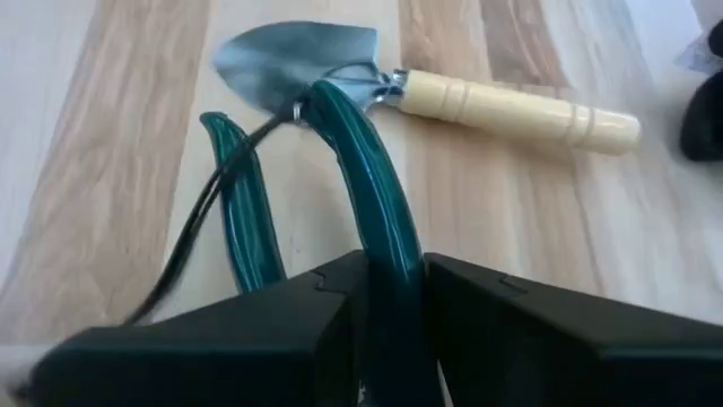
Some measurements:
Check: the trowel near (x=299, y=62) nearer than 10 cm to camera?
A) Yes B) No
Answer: B)
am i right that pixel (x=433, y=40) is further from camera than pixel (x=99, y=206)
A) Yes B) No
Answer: A)
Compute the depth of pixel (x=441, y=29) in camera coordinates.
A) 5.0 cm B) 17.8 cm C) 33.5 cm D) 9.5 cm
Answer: B)
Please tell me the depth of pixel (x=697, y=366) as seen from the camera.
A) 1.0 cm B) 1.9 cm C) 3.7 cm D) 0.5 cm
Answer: C)
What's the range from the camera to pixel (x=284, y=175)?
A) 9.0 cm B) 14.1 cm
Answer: B)
